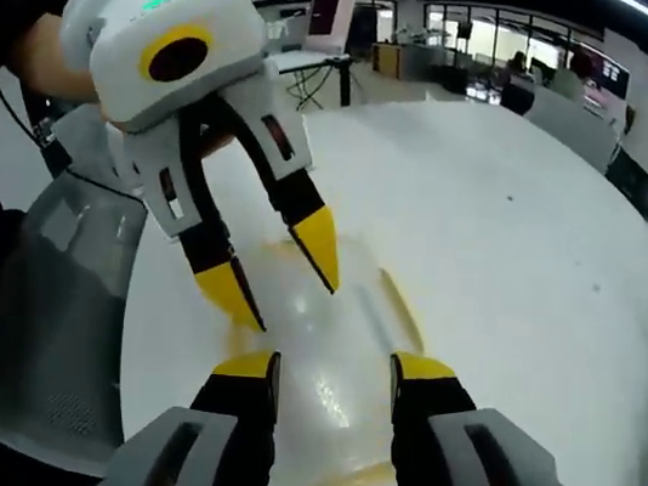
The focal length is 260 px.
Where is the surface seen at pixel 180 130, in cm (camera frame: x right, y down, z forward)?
(-7.1, -5.5, 10.4)

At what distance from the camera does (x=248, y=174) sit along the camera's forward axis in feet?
1.402

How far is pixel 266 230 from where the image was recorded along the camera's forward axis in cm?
32.4

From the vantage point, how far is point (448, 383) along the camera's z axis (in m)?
0.074

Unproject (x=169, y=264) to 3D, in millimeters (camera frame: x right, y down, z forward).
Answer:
(-204, 28, 296)

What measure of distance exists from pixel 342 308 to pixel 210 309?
139 millimetres

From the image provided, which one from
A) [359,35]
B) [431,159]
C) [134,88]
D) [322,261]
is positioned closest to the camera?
[134,88]

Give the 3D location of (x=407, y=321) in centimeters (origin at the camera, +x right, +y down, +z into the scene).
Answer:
(7.8, 7.4, 22.7)

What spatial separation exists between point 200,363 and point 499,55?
5206 mm

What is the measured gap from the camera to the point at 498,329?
20.6cm

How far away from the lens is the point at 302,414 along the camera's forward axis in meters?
0.175

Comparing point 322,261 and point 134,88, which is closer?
point 134,88

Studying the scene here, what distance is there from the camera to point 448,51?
3.243 meters

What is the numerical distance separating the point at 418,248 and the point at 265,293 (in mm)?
179

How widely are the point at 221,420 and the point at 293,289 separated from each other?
0.680 feet

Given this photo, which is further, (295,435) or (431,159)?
(431,159)

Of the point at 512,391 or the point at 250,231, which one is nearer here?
the point at 512,391

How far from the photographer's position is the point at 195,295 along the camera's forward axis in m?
0.262

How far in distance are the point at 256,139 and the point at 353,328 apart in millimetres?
181

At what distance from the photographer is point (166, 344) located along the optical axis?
22.0 centimetres

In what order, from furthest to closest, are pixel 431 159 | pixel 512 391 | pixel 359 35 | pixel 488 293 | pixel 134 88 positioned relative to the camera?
pixel 359 35, pixel 431 159, pixel 488 293, pixel 512 391, pixel 134 88

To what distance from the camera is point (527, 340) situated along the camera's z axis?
190mm

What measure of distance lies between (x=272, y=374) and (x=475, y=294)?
234 millimetres
